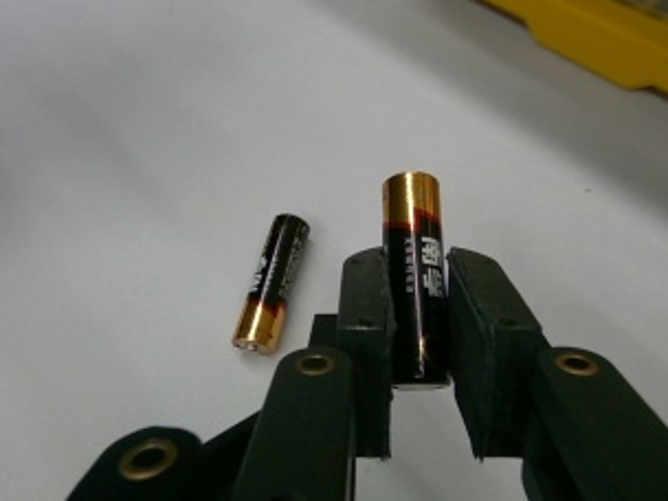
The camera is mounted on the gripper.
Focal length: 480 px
**Give me the width of the black-and-gold cylindrical battery near [264, 313], please. Answer in millimeters. Answer in JSON.**
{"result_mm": 13}

**How long is the black-and-gold cylindrical battery near [264, 313] please? Answer in millimeters. Answer in JSON.**
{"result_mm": 48}

